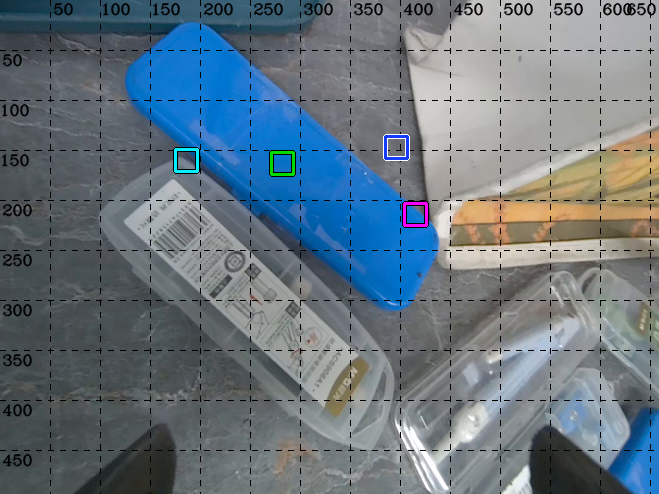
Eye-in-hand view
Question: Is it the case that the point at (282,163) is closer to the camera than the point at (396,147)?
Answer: Yes

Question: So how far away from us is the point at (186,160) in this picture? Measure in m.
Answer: As far as I can tell, the point at (186,160) is 0.175 m from the camera.

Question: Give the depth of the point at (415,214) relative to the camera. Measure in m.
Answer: The picture puts the point at (415,214) at a depth of 0.188 m.

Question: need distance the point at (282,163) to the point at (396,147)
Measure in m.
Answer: A straight line from the point at (282,163) to the point at (396,147) would be 0.077 m long.

